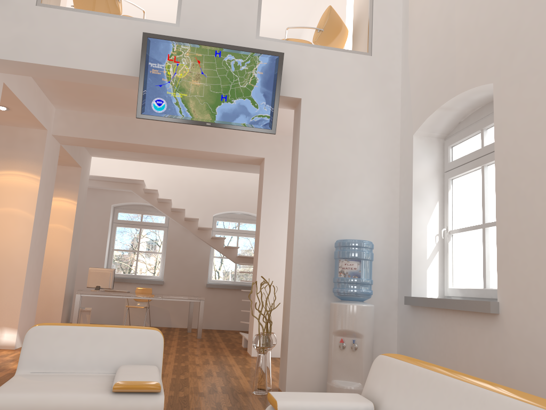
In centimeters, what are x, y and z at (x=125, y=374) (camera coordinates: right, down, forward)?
(-89, 102, 284)

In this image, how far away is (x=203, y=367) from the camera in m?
5.72

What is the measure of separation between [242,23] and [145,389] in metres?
3.81

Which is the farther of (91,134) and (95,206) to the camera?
(95,206)

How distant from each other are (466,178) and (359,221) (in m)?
1.18

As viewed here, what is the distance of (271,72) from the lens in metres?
4.77

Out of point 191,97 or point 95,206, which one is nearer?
point 191,97

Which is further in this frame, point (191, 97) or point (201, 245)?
point (201, 245)

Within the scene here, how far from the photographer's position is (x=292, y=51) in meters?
5.09

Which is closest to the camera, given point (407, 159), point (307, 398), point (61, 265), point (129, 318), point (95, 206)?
point (307, 398)

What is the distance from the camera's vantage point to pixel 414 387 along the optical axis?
2.32 meters

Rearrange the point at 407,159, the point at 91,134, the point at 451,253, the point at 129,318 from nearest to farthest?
the point at 451,253, the point at 407,159, the point at 91,134, the point at 129,318

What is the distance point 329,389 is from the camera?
428 cm

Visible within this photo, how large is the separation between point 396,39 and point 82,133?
4583 millimetres

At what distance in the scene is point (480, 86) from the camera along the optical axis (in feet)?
12.3

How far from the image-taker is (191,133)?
7.25m

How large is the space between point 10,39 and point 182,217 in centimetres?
602

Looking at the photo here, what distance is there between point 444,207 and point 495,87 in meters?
1.53

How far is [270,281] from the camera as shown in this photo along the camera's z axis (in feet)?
23.3

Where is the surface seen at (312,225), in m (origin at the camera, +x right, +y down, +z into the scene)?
(0.40, 0.20, 4.82)

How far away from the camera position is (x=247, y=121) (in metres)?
4.78

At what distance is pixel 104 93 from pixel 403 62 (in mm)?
3817

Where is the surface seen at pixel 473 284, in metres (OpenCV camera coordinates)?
(1.99, 0.79, 4.69)
